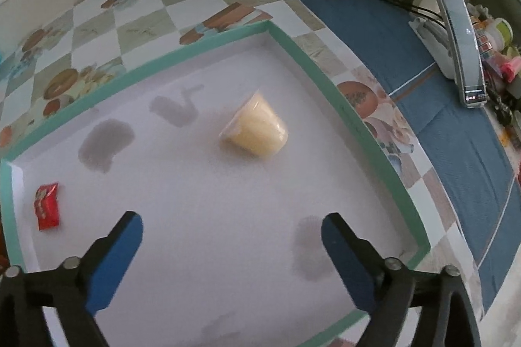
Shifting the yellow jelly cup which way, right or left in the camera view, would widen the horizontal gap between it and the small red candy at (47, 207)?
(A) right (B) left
A
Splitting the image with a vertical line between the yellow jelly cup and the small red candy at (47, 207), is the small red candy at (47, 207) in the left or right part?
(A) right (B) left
B
